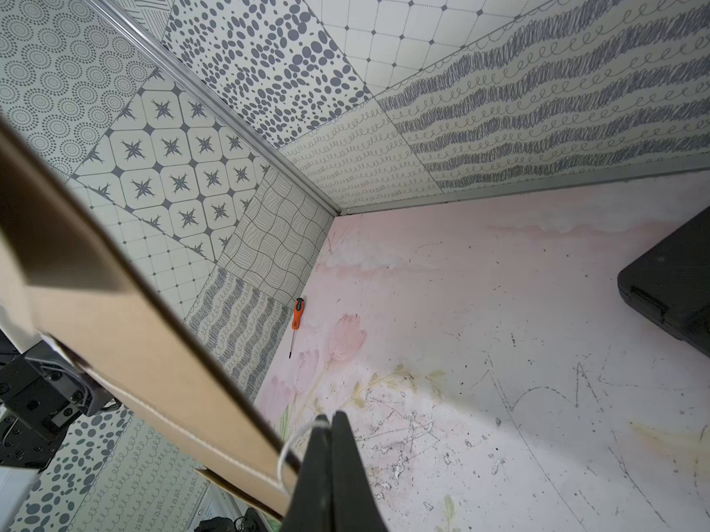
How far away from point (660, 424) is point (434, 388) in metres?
0.248

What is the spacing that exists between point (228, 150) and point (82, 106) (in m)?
0.307

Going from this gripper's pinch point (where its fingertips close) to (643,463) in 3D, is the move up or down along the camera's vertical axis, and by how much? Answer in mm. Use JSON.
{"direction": "down", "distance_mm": 139}

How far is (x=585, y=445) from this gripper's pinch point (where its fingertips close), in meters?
0.407

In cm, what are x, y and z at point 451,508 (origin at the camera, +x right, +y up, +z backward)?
(12.6, -30.1, -41.8)

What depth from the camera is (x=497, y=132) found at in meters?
0.526

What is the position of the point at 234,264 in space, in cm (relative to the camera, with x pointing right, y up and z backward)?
(-33.2, 0.4, -78.8)

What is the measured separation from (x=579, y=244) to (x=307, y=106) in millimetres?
547

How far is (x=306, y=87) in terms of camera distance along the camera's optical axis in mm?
590

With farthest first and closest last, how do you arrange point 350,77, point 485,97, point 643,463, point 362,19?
point 350,77 → point 485,97 → point 362,19 → point 643,463

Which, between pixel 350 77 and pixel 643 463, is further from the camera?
pixel 350 77

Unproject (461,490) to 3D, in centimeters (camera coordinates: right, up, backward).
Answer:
(13.9, -28.0, -42.0)

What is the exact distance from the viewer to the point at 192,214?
0.709 m

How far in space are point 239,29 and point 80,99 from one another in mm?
363

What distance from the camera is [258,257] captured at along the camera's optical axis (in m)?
0.836

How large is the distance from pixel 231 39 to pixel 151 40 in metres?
0.233

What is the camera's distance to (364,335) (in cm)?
65.3

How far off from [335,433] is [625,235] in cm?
52.1

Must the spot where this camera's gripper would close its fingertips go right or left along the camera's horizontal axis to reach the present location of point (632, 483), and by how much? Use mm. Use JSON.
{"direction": "right", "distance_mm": 287}

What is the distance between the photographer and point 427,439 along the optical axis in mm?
477

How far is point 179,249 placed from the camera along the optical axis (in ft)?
2.264

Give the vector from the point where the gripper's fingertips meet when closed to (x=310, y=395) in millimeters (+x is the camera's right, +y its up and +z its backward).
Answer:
(-96, -224, -578)

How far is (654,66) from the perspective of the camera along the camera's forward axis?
37.6 cm

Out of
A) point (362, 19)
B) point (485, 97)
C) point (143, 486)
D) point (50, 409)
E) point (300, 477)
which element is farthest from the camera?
point (143, 486)

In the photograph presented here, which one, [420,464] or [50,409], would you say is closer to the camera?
[50,409]

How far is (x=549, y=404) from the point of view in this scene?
40.7 centimetres

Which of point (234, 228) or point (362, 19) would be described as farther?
point (234, 228)
